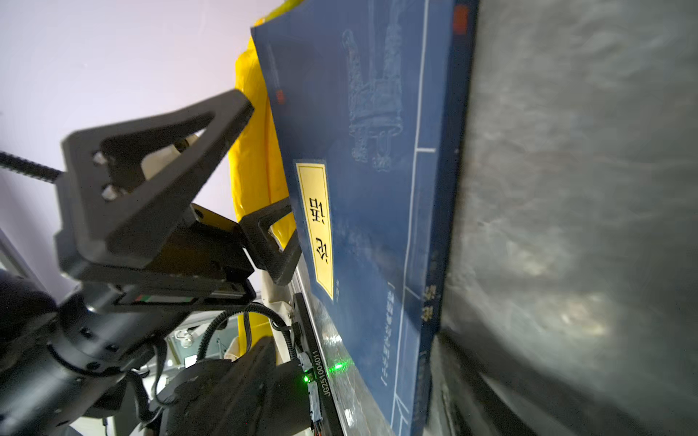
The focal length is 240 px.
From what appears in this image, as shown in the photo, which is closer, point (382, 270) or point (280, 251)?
point (382, 270)

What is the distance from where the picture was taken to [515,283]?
7.1cm

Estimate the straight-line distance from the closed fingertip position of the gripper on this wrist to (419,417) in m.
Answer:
0.054

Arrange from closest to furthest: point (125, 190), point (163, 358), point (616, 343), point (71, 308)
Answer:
point (616, 343), point (125, 190), point (71, 308), point (163, 358)

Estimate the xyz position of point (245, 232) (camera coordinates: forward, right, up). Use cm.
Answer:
(20.6, -9.0, -1.8)

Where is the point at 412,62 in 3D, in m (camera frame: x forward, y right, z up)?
(0.072, 0.018, 0.041)

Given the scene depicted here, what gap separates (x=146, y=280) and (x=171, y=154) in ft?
0.196

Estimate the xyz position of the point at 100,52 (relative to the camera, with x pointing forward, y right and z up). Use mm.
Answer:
(447, -462, 269)

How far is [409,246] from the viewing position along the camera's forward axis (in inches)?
3.78

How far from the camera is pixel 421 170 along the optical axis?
3.25 inches

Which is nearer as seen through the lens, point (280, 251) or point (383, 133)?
point (383, 133)

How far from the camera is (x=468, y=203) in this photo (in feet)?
0.271

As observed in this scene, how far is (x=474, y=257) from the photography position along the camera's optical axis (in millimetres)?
83

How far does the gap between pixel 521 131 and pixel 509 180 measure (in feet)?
0.041

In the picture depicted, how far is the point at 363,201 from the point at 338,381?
0.193 metres

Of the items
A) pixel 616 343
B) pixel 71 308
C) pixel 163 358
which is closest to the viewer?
pixel 616 343

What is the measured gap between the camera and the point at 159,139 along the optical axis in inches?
4.60

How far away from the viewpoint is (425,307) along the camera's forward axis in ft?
0.312

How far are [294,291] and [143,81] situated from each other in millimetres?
487

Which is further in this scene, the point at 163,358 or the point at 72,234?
the point at 163,358

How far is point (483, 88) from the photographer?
70mm

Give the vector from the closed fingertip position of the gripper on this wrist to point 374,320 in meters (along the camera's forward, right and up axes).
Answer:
(0.038, 0.013, -0.006)

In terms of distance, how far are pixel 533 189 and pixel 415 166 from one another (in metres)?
0.034

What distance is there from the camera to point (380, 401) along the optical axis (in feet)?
0.466

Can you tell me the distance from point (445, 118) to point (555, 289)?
0.051m

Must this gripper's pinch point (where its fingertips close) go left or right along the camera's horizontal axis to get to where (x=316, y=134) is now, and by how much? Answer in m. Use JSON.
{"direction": "left", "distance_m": 0.018}

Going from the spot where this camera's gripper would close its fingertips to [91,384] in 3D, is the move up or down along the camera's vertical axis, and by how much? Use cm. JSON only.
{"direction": "down", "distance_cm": 4.3}
